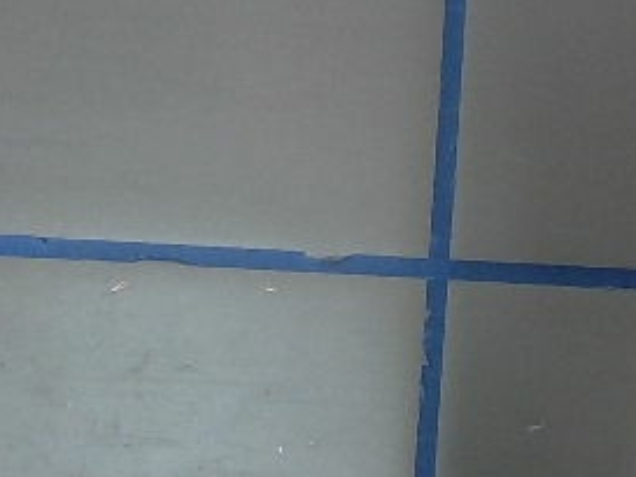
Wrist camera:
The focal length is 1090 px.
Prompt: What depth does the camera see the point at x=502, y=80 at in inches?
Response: I'd say 20.1 inches.

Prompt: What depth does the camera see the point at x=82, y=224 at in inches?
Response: I'd say 20.6 inches.

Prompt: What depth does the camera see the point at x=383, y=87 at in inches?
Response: I'd say 20.2 inches.

